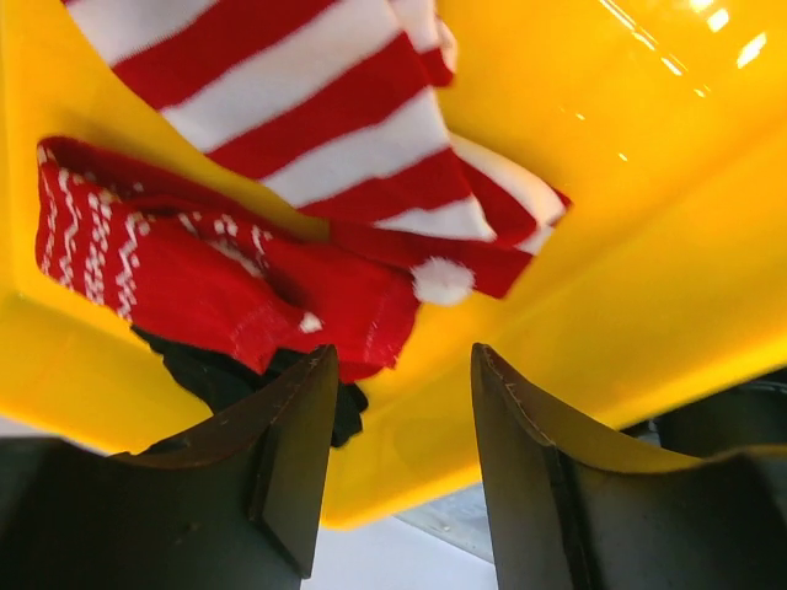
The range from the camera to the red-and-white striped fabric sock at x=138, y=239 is 164 mm.
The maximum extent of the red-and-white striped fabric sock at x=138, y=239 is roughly 150 mm.
